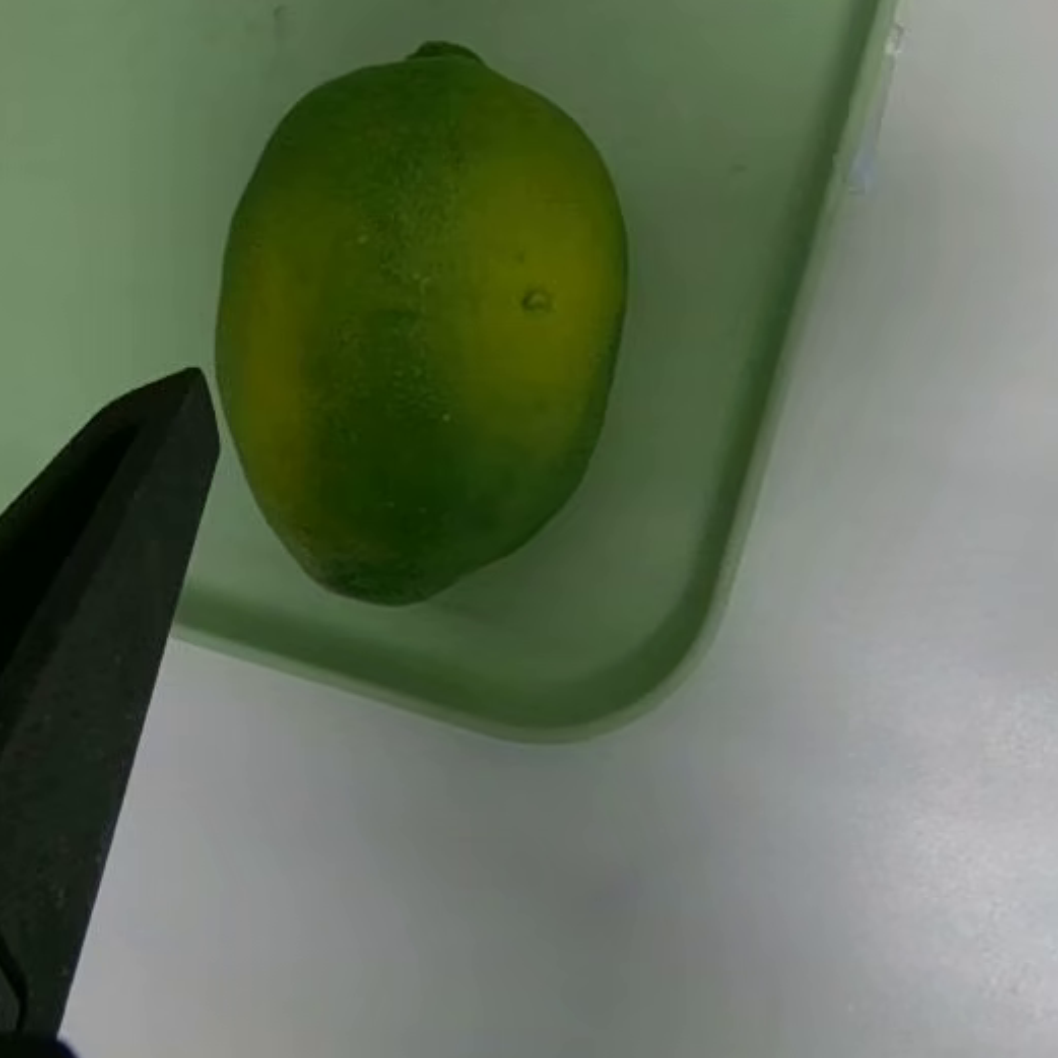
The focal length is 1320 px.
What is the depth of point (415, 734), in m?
0.251
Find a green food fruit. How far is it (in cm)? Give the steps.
Location: (421, 289)
Endpoints: (366, 601), (466, 51)
Size in the image = sqrt((466 - 366)^2 + (601 - 51)^2) = 559 px
Real size ≈ 8.3 cm
Distance from the camera = focal length * real size / size in the image = 1320 * 8.3 / 559 = 19.6 cm
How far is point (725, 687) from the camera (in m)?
0.244
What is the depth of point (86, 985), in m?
0.264
